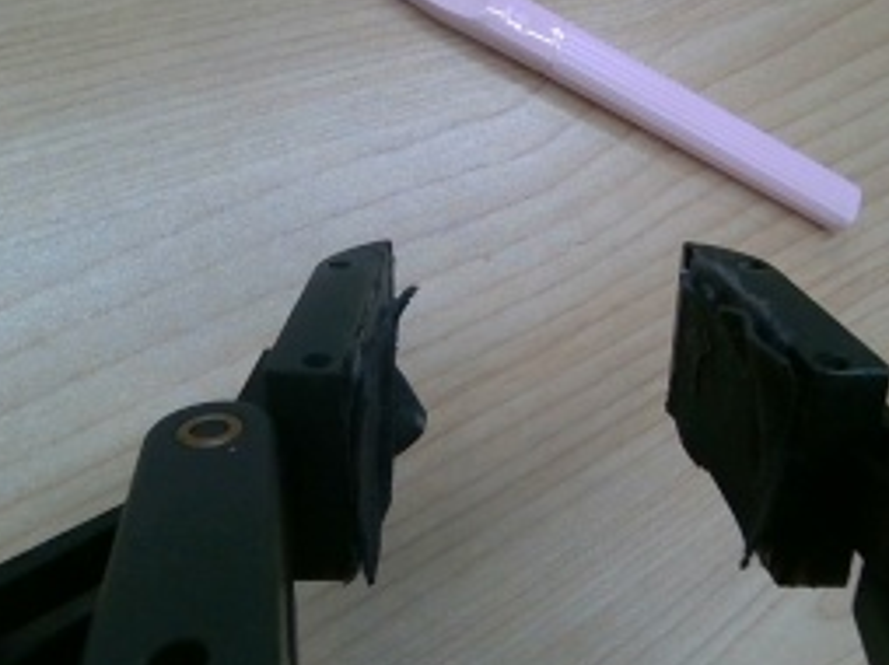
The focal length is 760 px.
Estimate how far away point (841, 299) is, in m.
0.180
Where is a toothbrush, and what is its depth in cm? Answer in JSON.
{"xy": [561, 40], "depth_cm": 16.0}
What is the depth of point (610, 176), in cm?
16.4
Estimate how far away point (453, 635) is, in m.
0.135
